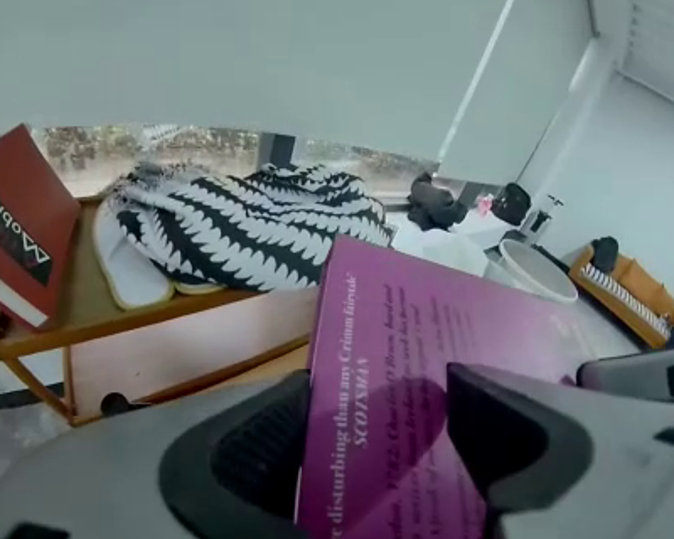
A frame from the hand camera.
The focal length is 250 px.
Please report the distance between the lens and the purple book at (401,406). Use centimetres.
10.9 centimetres
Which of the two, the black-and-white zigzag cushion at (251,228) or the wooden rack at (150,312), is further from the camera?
the black-and-white zigzag cushion
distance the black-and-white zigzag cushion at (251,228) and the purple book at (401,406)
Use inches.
11.8 inches
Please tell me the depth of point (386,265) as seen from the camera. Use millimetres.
142 millimetres
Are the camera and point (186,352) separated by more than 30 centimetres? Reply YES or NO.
YES
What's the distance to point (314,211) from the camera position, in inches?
16.6 inches
